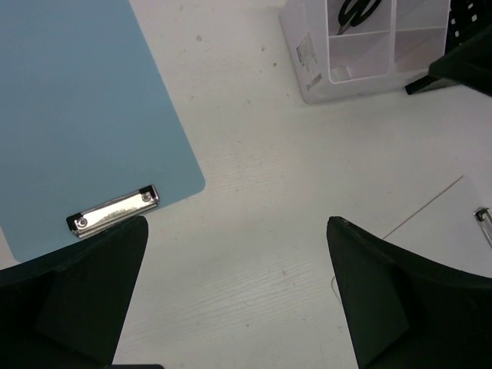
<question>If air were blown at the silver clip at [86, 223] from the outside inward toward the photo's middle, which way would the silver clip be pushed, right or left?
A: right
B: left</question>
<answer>A</answer>
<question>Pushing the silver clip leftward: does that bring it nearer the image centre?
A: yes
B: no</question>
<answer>B</answer>
